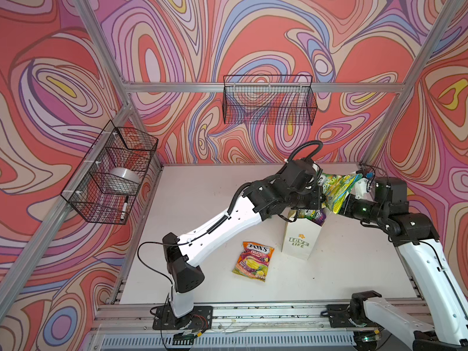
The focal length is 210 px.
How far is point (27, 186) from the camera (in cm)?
53.5
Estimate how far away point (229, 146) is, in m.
1.198
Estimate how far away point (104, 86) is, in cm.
82.8
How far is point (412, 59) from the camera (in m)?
0.859
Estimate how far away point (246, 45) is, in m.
0.837
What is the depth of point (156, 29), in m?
0.781
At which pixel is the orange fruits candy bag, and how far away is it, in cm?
(253, 259), 84.7 cm
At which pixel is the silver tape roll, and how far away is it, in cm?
(126, 173), 75.1 cm
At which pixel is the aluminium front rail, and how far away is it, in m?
(107, 318), 0.756 m
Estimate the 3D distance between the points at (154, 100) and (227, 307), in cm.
92.8
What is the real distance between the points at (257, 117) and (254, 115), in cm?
1.8
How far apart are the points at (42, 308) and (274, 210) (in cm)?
66.5
